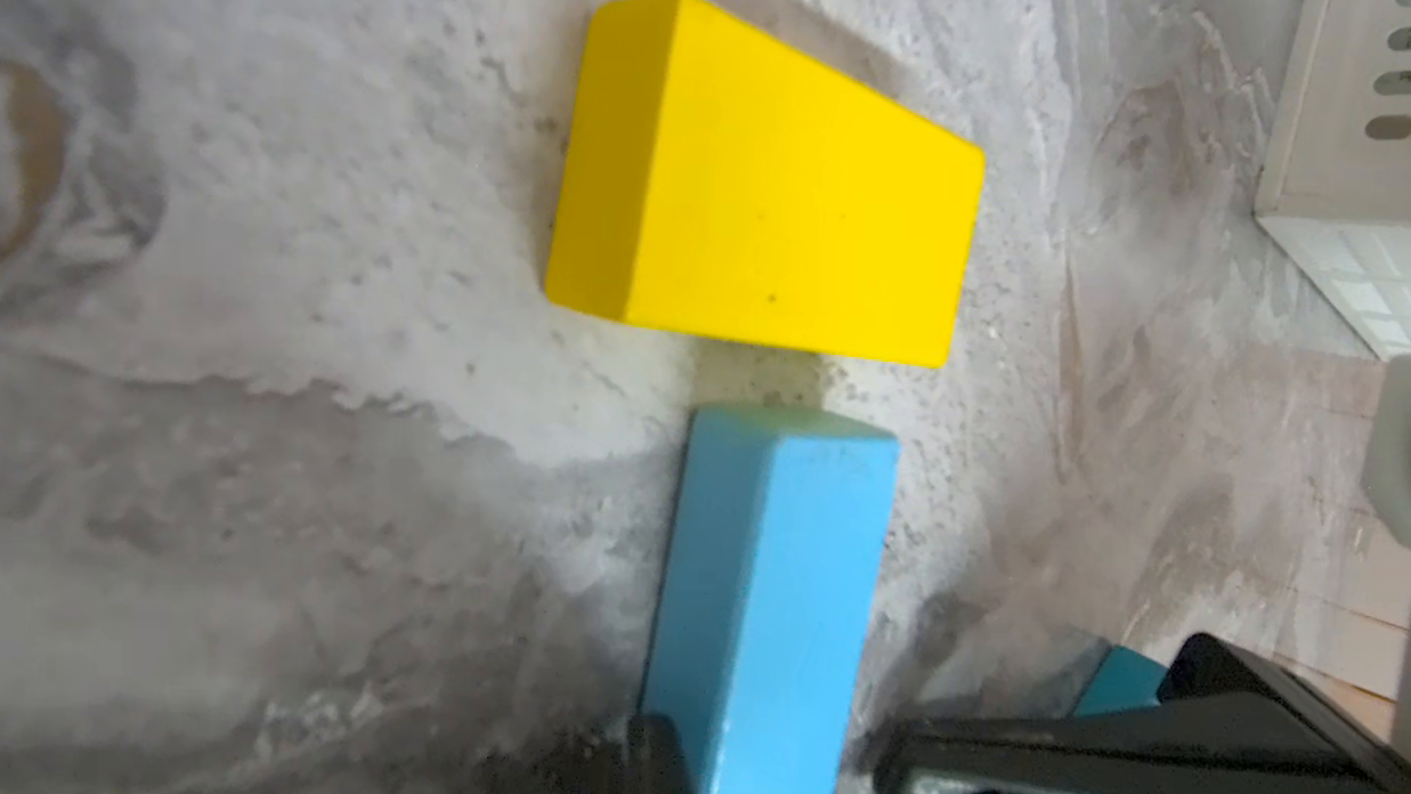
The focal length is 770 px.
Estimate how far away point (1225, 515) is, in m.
0.275
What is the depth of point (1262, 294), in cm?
25.7
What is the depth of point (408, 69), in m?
0.071
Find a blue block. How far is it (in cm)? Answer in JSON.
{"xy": [785, 499], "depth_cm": 9.1}
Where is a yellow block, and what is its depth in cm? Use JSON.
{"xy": [770, 209], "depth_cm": 8.2}
